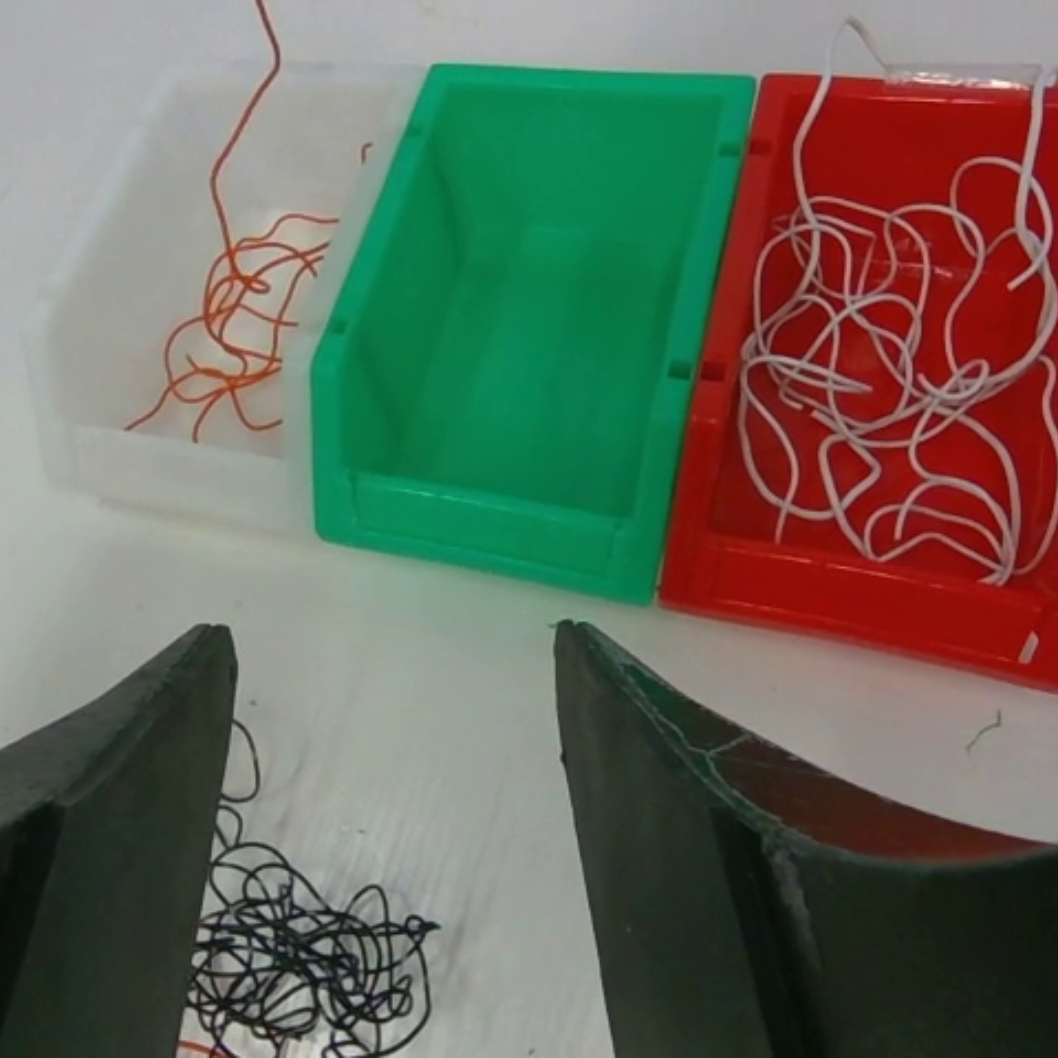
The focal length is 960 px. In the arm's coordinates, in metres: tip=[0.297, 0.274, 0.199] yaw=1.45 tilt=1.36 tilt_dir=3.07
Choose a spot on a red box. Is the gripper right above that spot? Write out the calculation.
Red box: at (1017, 629)
Where the gripper would land: (527, 836)
Offset right in the picture ≈ 0.147 m
Offset up in the picture ≈ 0.044 m
Picture right, in the arm's axes = (cos(yaw), sin(yaw)) = (cos(1.45), sin(1.45)) = (0.121, 0.993)
Picture up, in the arm's axes = (-sin(yaw), cos(yaw)) = (-0.993, 0.121)
Move = offset right × picture right + offset up × picture up = 0.147 × (0.121, 0.993) + 0.044 × (-0.993, 0.121) = (-0.026, 0.151) m
New position = tip + move = (0.297, 0.274) + (-0.026, 0.151) = (0.271, 0.425) m
Distance to move = √((-0.026)² + 0.151²) = 0.153 m
Lined up (within 0.02 m)? 0.153 ≥ 0.02, so no
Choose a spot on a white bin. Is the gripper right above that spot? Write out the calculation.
White bin: at (120, 296)
Where the gripper would land: (527, 836)
Offset right in the picture ≈ -0.145 m
Offset up in the picture ≈ 0.209 m
Picture right, in the arm's axes = (cos(yaw), sin(yaw)) = (cos(1.45), sin(1.45)) = (0.121, 0.993)
Picture up, in the arm's axes = (-sin(yaw), cos(yaw)) = (-0.993, 0.121)
Move = offset right × picture right + offset up × picture up = -0.145 × (0.121, 0.993) + 0.209 × (-0.993, 0.121) = (-0.225, -0.119) m
New position = tip + move = (0.297, 0.274) + (-0.225, -0.119) = (0.072, 0.155) m
Distance to move = √((-0.225)² + (-0.119)²) = 0.255 m
Lined up (within 0.02 m)? 0.255 ≥ 0.02, so no
